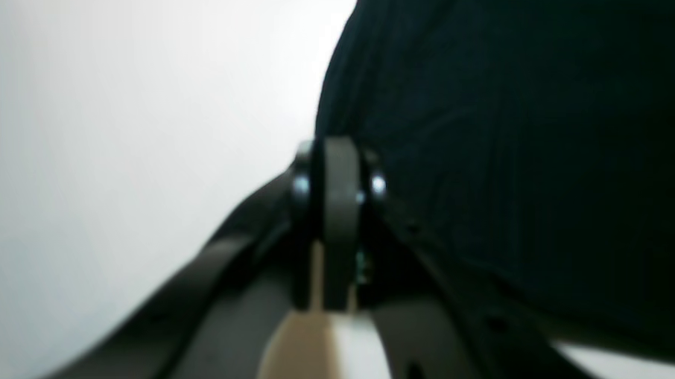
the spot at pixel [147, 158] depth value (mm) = 164
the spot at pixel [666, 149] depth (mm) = 157
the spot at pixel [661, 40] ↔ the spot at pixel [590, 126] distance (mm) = 53
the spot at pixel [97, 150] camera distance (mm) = 165
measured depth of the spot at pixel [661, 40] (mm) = 171
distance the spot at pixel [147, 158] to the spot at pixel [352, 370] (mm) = 115
